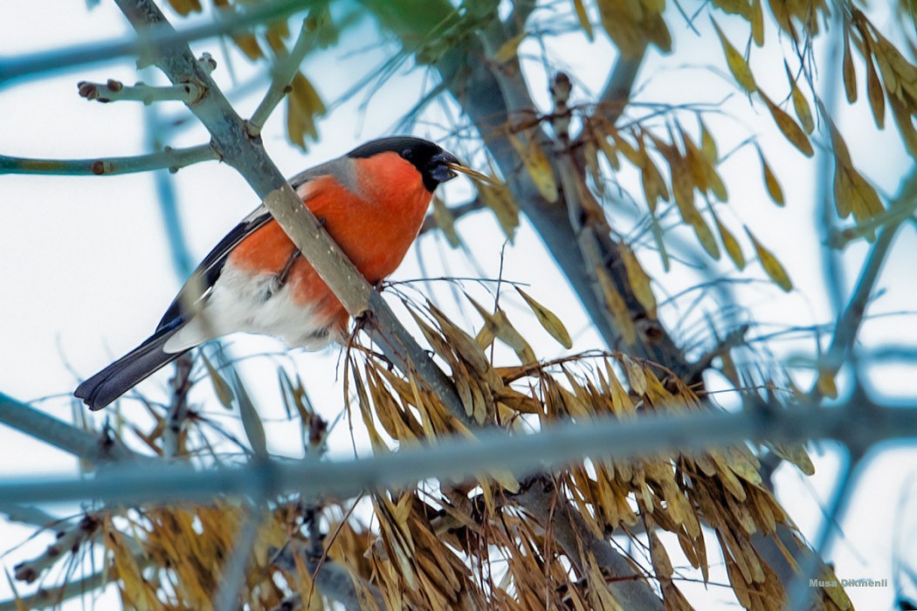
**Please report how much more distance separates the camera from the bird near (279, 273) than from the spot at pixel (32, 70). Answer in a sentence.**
The depth offset of the bird near (279, 273) relative to the spot at pixel (32, 70) is 0.269 meters.

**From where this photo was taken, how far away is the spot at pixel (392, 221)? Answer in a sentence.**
The distance between the lens and the spot at pixel (392, 221) is 0.577 meters.

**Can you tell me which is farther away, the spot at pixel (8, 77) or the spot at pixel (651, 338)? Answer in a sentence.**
Of the spot at pixel (8, 77) and the spot at pixel (651, 338), the one farther from the camera is the spot at pixel (651, 338).

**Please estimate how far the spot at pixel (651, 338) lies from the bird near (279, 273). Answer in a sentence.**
The spot at pixel (651, 338) and the bird near (279, 273) sit about 0.131 meters from each other.

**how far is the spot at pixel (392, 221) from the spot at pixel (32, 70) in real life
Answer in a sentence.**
Between the spot at pixel (32, 70) and the spot at pixel (392, 221), the distance is 0.273 meters.

